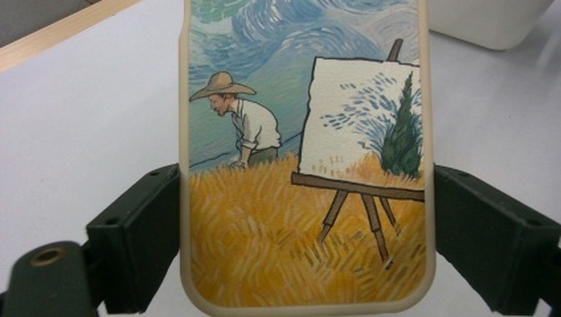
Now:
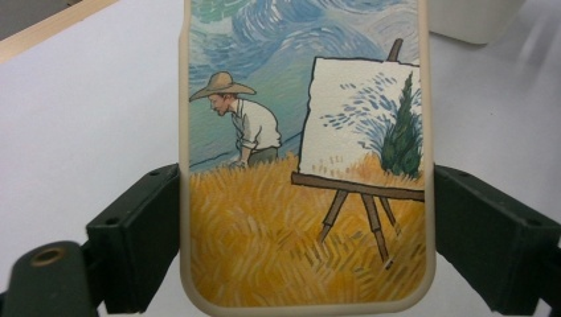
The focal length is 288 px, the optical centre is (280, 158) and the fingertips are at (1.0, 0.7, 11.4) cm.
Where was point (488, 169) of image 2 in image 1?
[503, 172]
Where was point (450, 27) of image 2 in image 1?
[469, 32]
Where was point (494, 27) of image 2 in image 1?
[512, 34]
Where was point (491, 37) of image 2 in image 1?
[510, 44]
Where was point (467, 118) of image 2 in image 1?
[485, 120]
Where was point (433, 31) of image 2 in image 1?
[453, 35]
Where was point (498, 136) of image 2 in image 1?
[514, 139]
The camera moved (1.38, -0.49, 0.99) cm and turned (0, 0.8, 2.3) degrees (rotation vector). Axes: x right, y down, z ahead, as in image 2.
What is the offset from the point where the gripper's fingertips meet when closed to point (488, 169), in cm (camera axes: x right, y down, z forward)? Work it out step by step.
Match in image 1: (503, 172)
Lens distortion: small
Without the rotation = (503, 172) rotated by (0, -0.8, -2.3) degrees = (497, 163)
Parallax in x = 497 - 488 = 9 px, too small to triangulate
Depth ~ 18.5 cm
Right of the camera = (x - centre x) * depth / focal length = (488 - 280) * 18.5 / 288 = 13.4 cm
Down from the camera = (y - centre y) * depth / focal length = (169 - 158) * 18.5 / 288 = 0.7 cm
From the fingertips = (right, down, depth) - fingertips = (13.4, 0.7, 18.5) - (1.0, 0.7, 11.4) = (12.4, 0.0, 7.1) cm
Between the fingers? no
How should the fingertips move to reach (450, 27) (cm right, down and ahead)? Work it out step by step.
Match in image 1: (469, 32)
Lens distortion: small
Without the rotation = (469, 32) rotated by (0, -0.8, -2.3) degrees = (458, 26)
Parallax in x = 458 - 450 = 8 px, too small to triangulate
Depth ~ 24.5 cm
Right of the camera ~ 14.6 cm
Down from the camera ~ -11.4 cm
From the fingertips = (right, down, depth) - fingertips = (14.6, -11.4, 24.5) - (1.0, 0.7, 11.4) = (13.6, -12.1, 13.1) cm
Between the fingers? no
